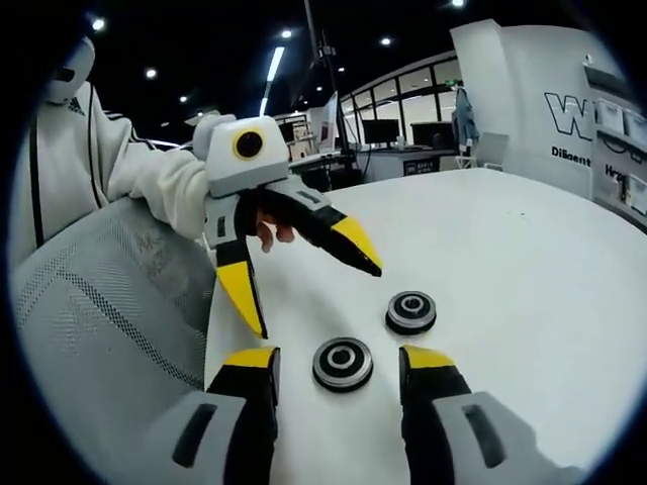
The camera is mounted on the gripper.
How far does the spot at pixel (452, 376) lie from the point of view of this shot, in m? Return JSON.
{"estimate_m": 0.070}

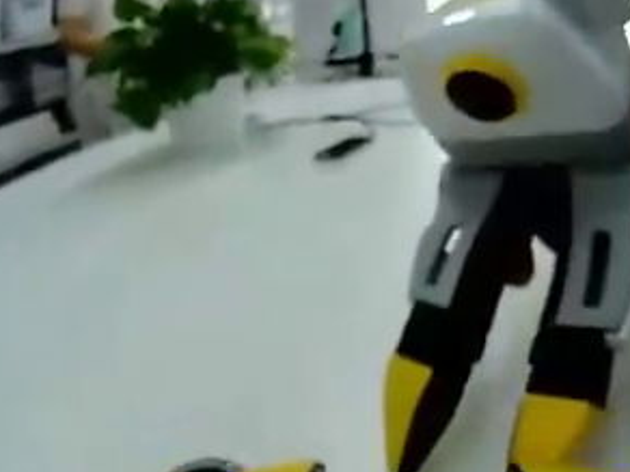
How far does the spot at pixel (305, 304) lie from the point of view of this shot, in m? Return JSON.
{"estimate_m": 0.285}

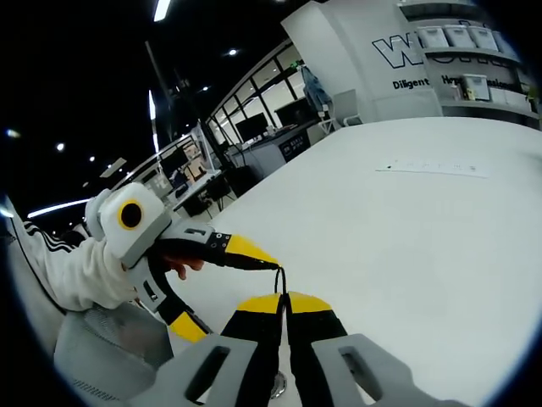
How far does the spot at pixel (201, 186) lie from the point of view of this shot, in m? Return JSON.
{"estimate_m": 0.688}

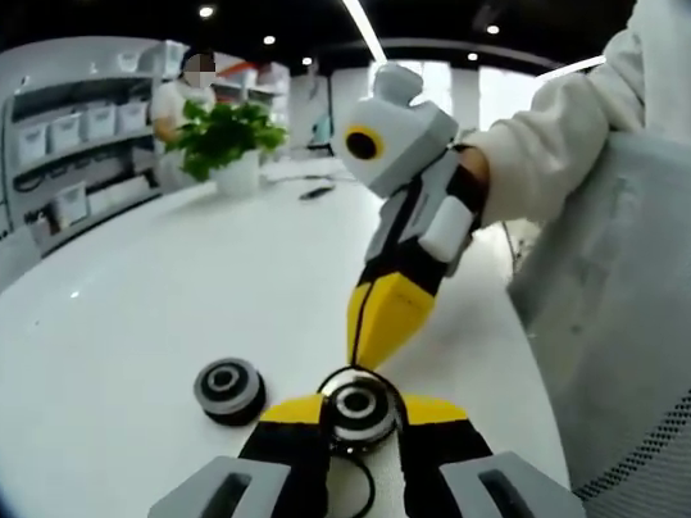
How far does the spot at pixel (477, 341) lie from the point of view of this shot, in m? Return JSON.
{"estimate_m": 0.178}

